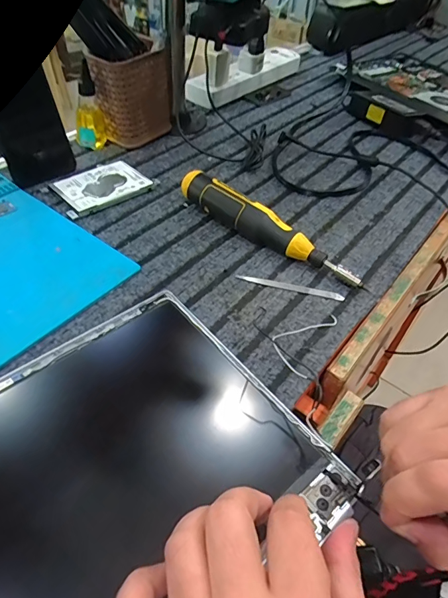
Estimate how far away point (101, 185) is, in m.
0.48
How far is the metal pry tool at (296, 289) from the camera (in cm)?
39.9
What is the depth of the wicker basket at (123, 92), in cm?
54.5
